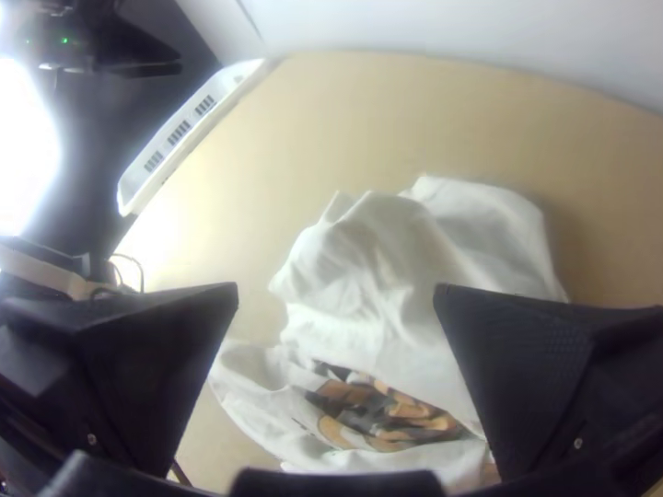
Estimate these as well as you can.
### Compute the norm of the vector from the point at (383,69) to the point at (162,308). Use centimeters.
58.4

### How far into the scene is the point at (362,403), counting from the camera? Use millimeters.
244

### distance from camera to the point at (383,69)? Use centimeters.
51.7

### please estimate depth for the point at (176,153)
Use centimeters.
66.0

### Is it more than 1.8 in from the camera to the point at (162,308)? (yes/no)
Yes.

